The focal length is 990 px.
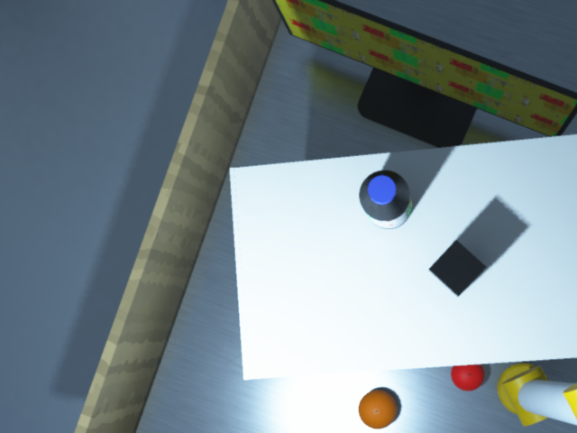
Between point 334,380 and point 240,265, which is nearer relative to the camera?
point 240,265

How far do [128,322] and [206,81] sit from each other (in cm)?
46.4

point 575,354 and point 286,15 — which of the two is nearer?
point 575,354

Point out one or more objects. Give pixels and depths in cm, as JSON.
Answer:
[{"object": "bottle", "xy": [386, 199], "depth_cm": 108.2}, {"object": "cube", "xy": [456, 268], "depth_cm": 118.9}, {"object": "monitor", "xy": [427, 77], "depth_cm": 177.5}]

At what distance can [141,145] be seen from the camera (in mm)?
2888

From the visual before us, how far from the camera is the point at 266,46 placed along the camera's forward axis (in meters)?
2.126

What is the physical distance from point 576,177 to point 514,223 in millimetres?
94

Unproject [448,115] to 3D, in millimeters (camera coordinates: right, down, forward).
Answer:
(313, -198, 1944)

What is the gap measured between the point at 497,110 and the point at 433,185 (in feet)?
1.973

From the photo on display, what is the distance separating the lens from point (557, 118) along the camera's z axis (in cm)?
166.9

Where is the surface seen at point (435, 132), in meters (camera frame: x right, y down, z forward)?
(0.288, -0.165, 1.945)

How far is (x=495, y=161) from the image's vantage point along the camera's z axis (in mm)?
1242

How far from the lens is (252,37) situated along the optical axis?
6.554 ft

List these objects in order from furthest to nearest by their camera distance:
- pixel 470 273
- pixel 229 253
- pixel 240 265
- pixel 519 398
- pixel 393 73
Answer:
pixel 229 253 > pixel 393 73 > pixel 519 398 > pixel 240 265 > pixel 470 273

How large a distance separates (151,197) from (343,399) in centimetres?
114.2

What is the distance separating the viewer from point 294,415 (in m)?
1.940

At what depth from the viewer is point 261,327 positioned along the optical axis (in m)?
1.264

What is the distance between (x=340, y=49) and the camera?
185.4cm
